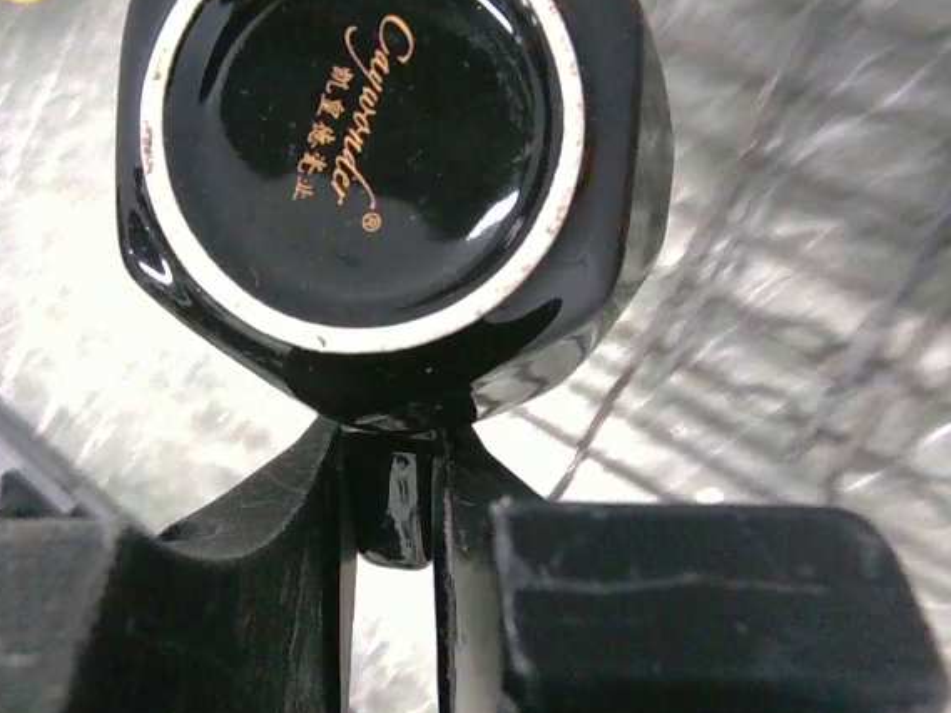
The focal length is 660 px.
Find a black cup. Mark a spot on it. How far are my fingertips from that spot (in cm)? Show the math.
Where the fingertips would meet: pixel (415, 403), depth ≈ 14.9 cm
Black cup: pixel (395, 141), depth ≈ 8.7 cm
Ahead = object depth − fingertip depth = 8.7 − 14.9 = -6.2 cm
Right of the fingertips ≈ -0.1 cm
Down from the fingertips ≈ -4.2 cm
Straight-line distance = √(ahead² + right² + down²) = √((-6.2)² + (-0.1)² + (-4.2)²) = 7.5 cm
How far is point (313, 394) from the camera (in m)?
0.09
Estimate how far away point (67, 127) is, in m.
0.47
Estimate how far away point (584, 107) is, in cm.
8.0
